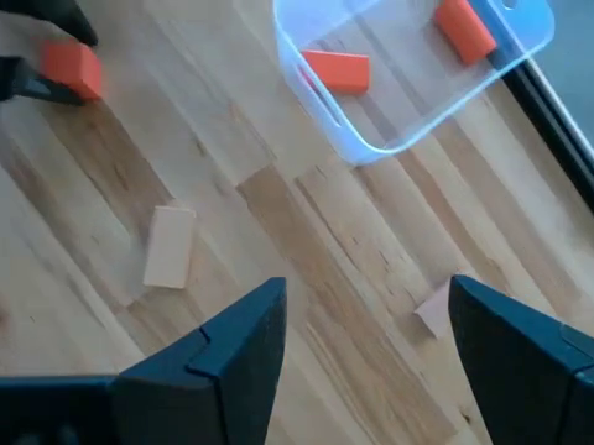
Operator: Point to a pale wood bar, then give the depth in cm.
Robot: x=170, y=245, 31.6 cm
